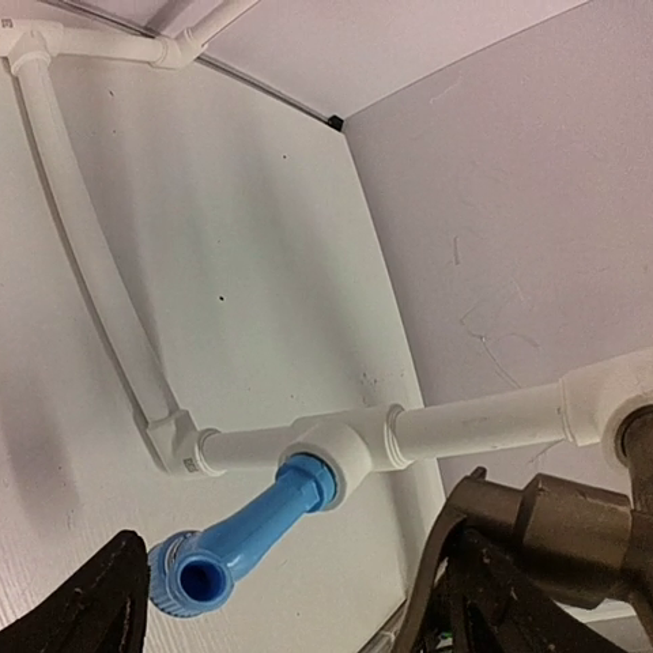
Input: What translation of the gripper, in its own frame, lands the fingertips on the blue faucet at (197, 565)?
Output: 0.033 metres to the left, 0.037 metres down and 0.020 metres forward
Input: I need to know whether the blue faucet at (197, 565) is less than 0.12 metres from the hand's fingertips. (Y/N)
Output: Y
